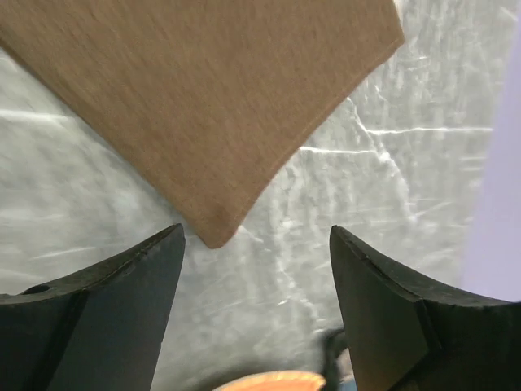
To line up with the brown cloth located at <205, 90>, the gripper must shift left.
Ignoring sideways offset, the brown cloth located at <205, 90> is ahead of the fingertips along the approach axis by 4 in.
